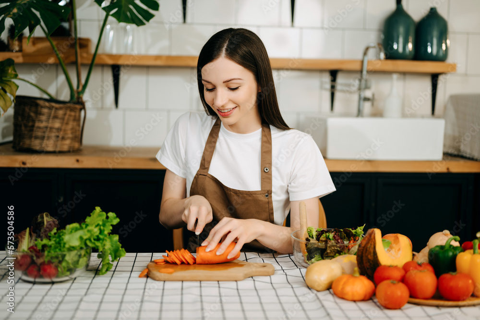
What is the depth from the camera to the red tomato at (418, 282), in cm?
80.1
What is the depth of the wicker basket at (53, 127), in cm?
199.6
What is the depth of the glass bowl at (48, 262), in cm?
85.1
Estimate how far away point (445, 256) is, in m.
0.860
